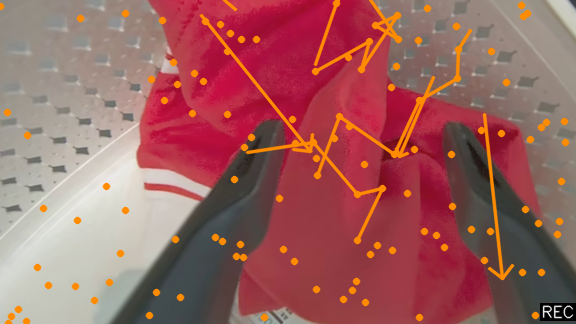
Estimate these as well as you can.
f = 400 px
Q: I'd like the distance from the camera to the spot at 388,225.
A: Approximately 13.7 cm.
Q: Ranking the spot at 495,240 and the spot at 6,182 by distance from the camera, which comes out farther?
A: The spot at 6,182.
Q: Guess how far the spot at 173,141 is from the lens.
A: Approximately 18.5 cm.
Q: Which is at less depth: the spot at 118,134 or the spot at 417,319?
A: The spot at 417,319.
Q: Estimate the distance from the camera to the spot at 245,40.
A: Approximately 14.4 cm.
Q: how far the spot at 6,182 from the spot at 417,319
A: Approximately 16.2 cm.
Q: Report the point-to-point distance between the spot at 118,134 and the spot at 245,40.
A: Approximately 8.3 cm.
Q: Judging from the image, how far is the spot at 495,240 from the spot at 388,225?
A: Approximately 6.7 cm.
